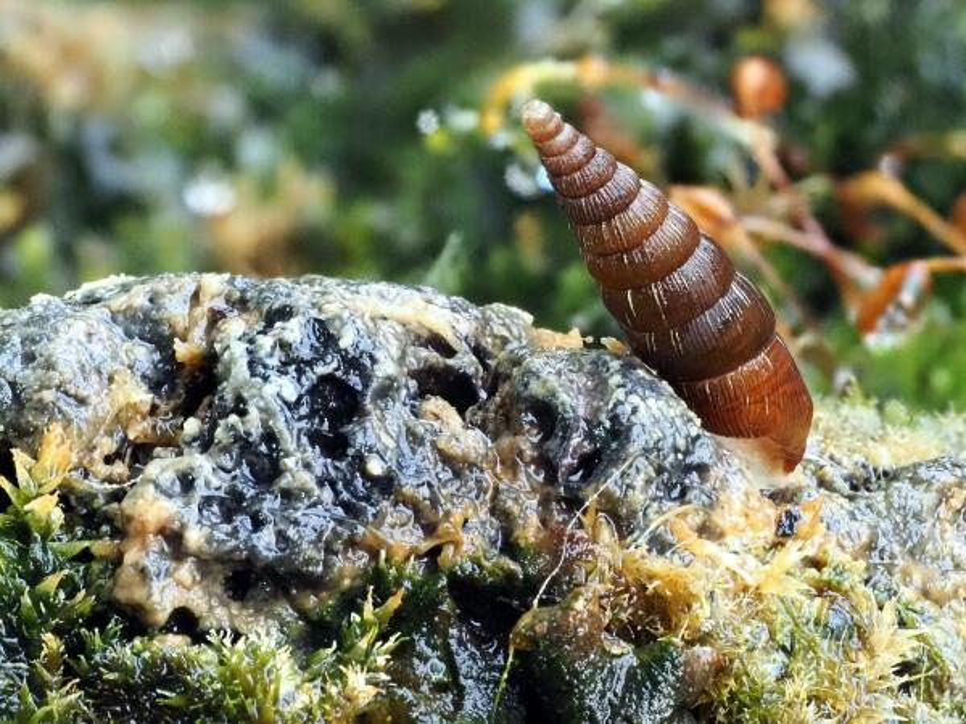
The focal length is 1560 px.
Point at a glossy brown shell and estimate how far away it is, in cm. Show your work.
Location: (678, 296)
Edge pixels: (527, 103), (800, 457)
Size in pixels = √((800 − 527)² + (457 − 103)²) = 447 px
Physical size ≈ 1.2 cm
Distance from the camera = focal length × physical size ÷ size in pixels = 1560 × 1.2 ÷ 447 = 4.2 cm
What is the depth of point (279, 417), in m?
0.04
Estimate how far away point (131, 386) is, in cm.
4.0
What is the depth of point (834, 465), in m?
0.04
